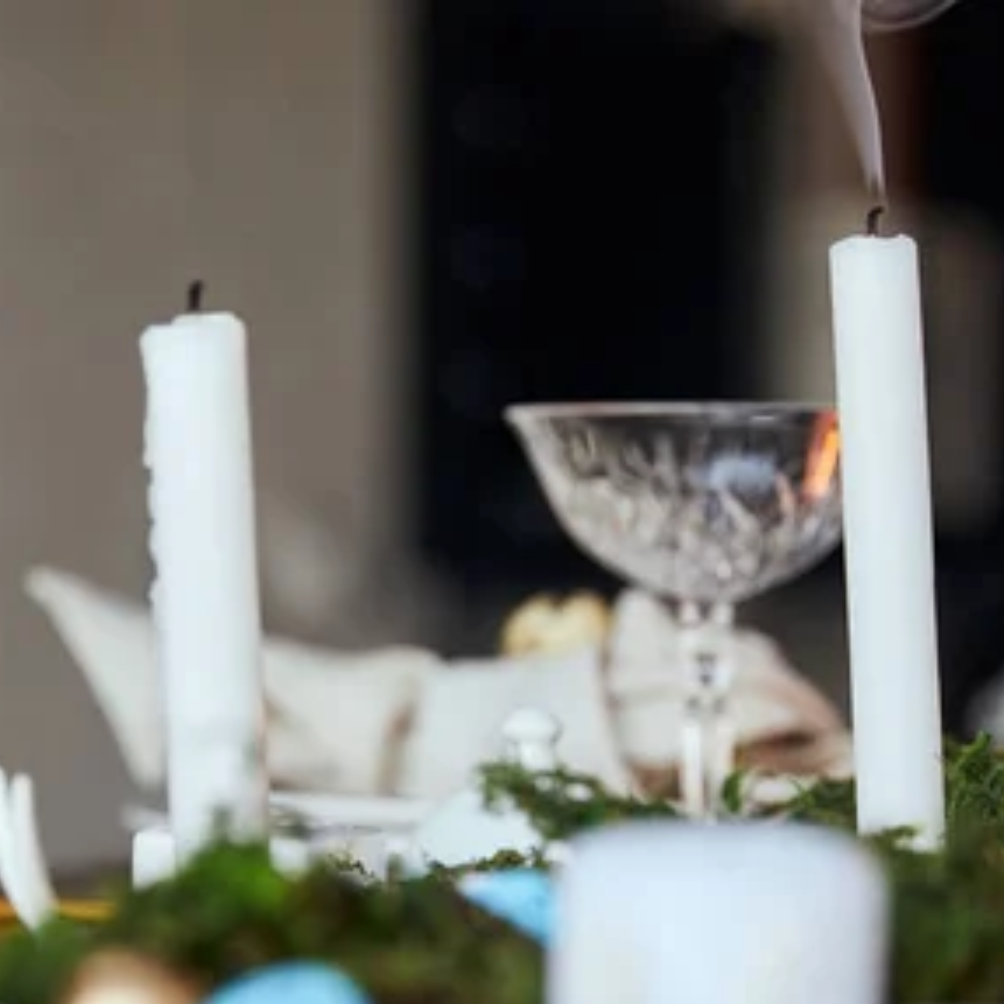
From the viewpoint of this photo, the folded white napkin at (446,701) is 155.0 centimeters away.
